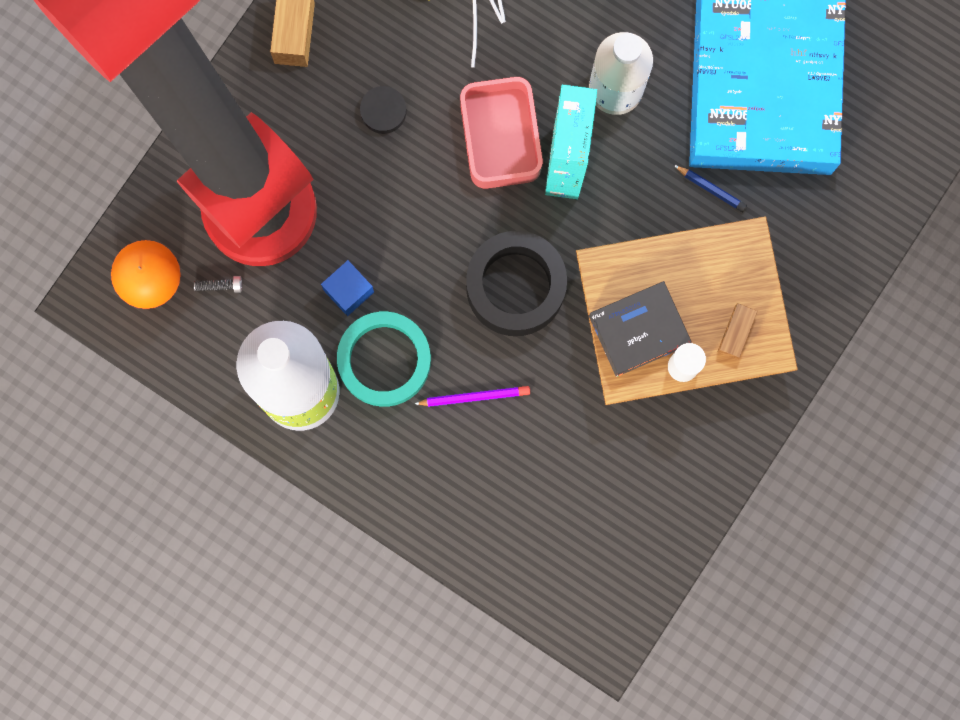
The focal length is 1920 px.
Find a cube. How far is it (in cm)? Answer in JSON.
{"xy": [347, 288], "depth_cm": 212.6}
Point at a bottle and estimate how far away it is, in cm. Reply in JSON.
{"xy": [288, 375], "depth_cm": 187.5}
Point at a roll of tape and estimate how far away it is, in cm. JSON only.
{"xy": [361, 330], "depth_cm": 213.7}
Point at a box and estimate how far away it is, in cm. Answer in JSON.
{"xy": [571, 141], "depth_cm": 200.8}
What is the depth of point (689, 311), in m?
2.10
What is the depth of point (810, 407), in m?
2.94
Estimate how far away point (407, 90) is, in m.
2.20
